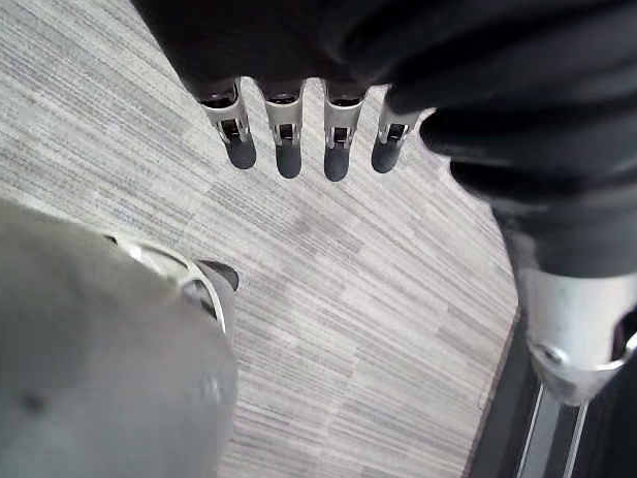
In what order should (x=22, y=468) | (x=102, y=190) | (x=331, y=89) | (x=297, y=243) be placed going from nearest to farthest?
(x=22, y=468), (x=331, y=89), (x=102, y=190), (x=297, y=243)

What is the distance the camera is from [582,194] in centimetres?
6.1

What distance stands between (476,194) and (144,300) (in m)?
0.142

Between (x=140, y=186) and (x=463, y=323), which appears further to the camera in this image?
(x=463, y=323)

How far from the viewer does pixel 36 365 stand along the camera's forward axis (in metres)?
0.085

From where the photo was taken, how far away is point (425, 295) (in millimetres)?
780

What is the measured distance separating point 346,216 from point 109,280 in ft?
1.875

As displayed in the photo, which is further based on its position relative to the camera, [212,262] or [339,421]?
[339,421]

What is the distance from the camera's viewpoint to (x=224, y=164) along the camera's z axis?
0.577m

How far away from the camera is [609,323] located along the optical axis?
0.335ft

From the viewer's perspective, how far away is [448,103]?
6.6 centimetres

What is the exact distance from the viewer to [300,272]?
0.636m

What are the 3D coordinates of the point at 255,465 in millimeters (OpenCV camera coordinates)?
(-118, 423, 578)

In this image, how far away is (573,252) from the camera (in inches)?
3.38

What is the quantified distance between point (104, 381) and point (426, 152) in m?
0.812

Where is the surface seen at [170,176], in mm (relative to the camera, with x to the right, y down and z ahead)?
(-249, -106, 541)

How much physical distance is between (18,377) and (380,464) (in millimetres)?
808

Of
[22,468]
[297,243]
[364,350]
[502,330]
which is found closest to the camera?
[22,468]

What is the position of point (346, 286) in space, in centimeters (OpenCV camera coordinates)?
(6.1, 10.4, 68.1)

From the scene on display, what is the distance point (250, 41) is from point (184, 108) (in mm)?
550

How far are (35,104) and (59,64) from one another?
0.231 feet

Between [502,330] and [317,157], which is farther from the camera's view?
[502,330]

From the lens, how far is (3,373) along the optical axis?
7.8 cm
